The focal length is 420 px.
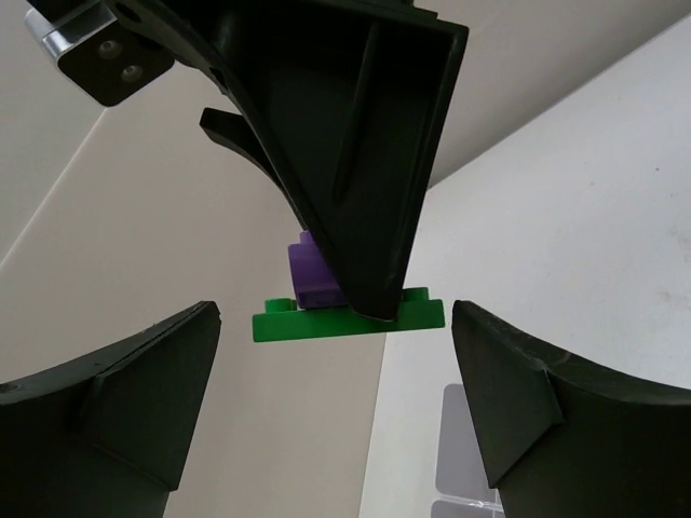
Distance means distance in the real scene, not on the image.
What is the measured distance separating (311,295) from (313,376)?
54.2cm

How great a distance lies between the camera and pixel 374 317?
0.13m

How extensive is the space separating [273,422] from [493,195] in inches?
18.76

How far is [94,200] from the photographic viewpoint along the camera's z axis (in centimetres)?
53.8

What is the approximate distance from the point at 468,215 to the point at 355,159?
61.6 centimetres

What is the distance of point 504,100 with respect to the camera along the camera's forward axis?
699 millimetres

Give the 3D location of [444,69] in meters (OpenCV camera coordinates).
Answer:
(0.026, -0.053, 0.113)

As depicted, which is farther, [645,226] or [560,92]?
[560,92]

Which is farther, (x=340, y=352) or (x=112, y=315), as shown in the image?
(x=340, y=352)

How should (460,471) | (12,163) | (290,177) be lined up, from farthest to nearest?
(12,163) → (460,471) → (290,177)

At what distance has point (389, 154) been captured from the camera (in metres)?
0.12

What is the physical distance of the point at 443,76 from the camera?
0.372 ft

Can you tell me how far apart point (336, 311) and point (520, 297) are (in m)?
0.46

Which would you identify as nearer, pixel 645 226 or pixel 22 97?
pixel 645 226

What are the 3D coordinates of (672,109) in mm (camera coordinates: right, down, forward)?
(360, -173, 465)

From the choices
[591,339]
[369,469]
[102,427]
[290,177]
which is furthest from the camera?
[369,469]

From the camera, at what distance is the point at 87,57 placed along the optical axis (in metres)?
0.17

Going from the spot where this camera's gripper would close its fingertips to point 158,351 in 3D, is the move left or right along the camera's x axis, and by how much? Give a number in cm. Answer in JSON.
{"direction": "left", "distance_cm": 4.2}

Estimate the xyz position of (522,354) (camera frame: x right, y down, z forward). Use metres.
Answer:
(0.038, 0.020, 0.093)

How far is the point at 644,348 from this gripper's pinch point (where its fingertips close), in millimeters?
373

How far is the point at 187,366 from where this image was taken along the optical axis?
0.12 metres

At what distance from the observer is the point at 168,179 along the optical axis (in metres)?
0.61

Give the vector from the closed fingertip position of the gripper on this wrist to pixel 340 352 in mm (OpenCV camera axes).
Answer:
(-7, 126, 539)

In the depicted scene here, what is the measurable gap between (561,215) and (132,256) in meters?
0.56

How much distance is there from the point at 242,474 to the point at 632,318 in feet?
1.60

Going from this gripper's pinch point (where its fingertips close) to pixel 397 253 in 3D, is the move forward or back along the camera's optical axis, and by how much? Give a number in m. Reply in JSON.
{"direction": "back", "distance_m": 0.030}

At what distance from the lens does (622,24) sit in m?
0.56
